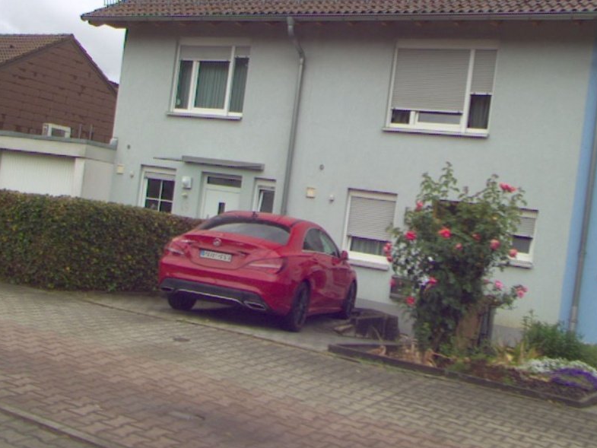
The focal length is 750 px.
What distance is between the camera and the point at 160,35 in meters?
16.5

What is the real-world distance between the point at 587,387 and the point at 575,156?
4924mm

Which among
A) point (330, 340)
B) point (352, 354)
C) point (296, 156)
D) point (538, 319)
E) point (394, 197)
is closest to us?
point (352, 354)

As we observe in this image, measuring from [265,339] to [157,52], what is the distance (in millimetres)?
10266

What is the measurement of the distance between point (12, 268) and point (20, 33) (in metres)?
19.5

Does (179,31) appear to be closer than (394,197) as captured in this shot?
No

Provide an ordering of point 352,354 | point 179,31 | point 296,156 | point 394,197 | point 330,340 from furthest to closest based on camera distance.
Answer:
1. point 179,31
2. point 296,156
3. point 394,197
4. point 330,340
5. point 352,354

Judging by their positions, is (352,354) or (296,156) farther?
(296,156)

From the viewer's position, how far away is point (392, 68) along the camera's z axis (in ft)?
44.9

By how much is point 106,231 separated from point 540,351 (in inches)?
230

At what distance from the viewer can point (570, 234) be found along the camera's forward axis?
473 inches

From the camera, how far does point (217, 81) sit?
635 inches

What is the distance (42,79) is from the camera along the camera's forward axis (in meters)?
24.9

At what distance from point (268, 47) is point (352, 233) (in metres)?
4.05

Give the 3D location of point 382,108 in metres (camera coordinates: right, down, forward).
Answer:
(1.53, -2.04, 13.74)

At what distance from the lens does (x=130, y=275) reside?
10.6m

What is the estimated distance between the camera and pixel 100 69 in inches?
1062

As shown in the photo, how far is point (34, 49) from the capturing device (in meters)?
24.6

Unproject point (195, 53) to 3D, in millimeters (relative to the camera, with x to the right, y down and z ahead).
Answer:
(-2180, -3496, 16050)

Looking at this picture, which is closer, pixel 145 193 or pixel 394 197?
pixel 394 197

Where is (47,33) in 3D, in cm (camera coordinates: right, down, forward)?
(-873, -638, 2631)

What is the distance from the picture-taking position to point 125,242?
1035cm

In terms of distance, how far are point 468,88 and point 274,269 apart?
5932mm
